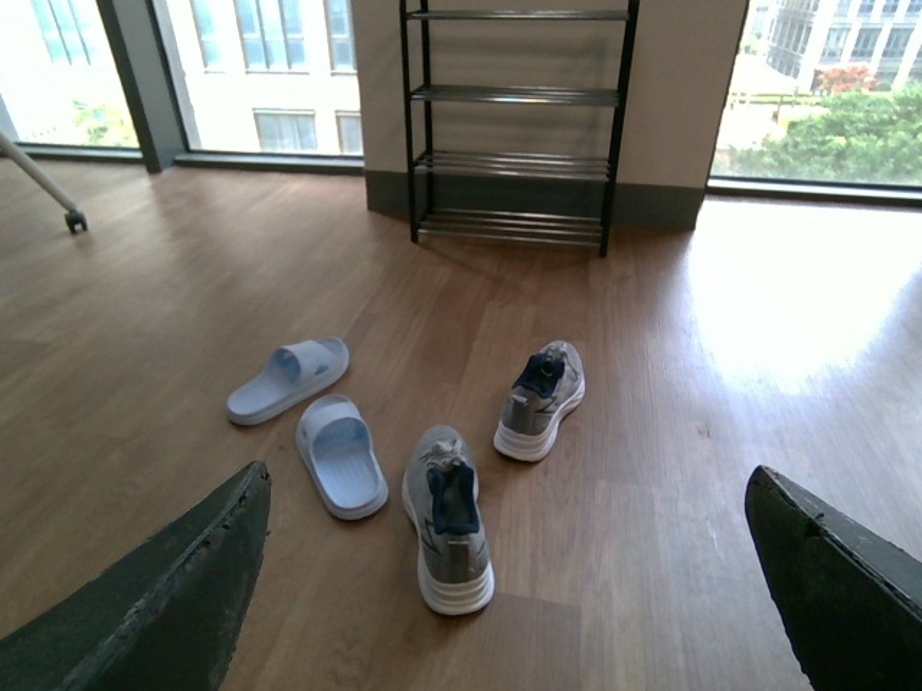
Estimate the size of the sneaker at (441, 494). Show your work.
Physical span ≈ 23.3 cm
Edge pixels: (429, 430), (463, 613)
Apparent span = √((463 − 429)² + (613 − 430)²) = 186 px
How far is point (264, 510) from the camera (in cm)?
9.7
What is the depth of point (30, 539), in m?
0.71
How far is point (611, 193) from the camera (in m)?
1.47
